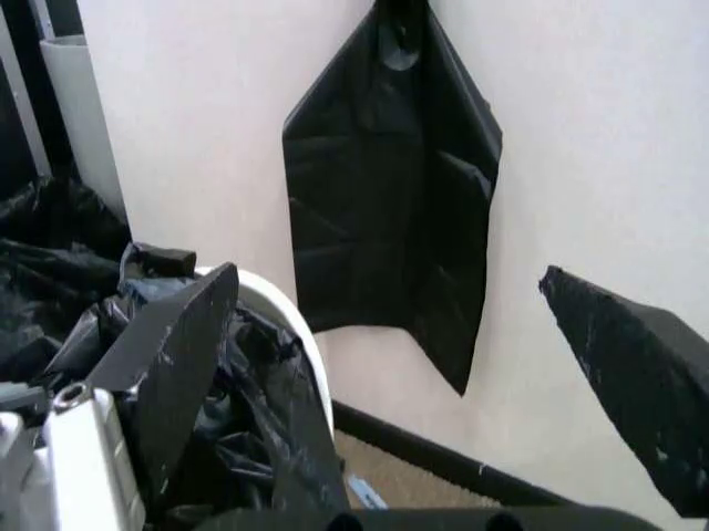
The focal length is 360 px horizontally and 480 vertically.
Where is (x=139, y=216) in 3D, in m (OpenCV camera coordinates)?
(-0.443, -0.080, 0.737)

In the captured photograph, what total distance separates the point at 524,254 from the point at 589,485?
0.29 meters

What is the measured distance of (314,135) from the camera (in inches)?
18.14

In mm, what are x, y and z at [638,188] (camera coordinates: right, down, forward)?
(307, -64, 380)

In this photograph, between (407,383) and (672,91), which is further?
(407,383)

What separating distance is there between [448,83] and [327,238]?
22.2cm

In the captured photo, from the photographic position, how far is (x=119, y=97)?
0.65m

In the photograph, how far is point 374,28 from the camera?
422mm

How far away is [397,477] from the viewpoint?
0.64m

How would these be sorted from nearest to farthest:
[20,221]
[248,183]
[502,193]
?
1. [502,193]
2. [248,183]
3. [20,221]

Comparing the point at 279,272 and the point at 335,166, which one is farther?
the point at 279,272

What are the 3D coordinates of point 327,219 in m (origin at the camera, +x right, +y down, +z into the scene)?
(-0.035, -0.051, 0.502)

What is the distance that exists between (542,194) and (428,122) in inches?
5.88

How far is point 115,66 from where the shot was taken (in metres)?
0.63

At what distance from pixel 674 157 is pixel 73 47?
45.31 inches

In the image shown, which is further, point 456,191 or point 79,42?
point 79,42

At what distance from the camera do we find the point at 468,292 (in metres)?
0.43

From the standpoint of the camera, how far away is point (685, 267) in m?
0.38

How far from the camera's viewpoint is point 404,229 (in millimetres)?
501

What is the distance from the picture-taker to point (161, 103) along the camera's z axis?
2.025ft

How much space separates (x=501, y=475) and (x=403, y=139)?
1.431 ft

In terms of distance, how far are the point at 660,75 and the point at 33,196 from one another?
1.12 m

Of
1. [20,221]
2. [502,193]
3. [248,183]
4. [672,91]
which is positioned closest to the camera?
[672,91]
